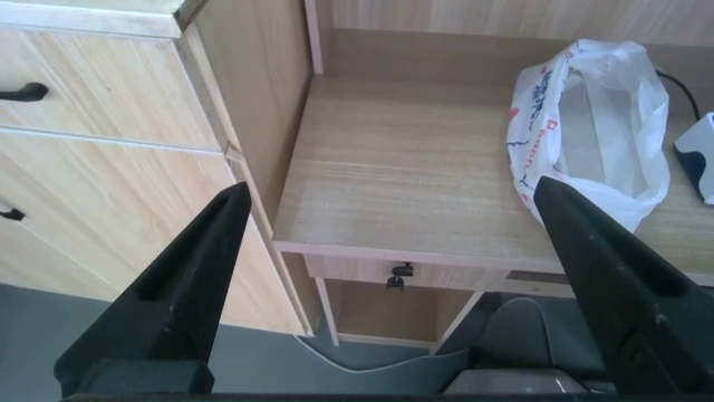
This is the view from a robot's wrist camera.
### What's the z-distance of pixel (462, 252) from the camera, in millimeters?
about 460 millimeters

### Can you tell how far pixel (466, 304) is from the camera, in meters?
about 0.698 meters

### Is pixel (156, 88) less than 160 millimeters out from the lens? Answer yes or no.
no

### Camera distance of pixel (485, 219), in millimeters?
about 486 millimeters

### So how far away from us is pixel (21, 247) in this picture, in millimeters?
about 760 millimeters

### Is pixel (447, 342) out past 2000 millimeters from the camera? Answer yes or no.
no

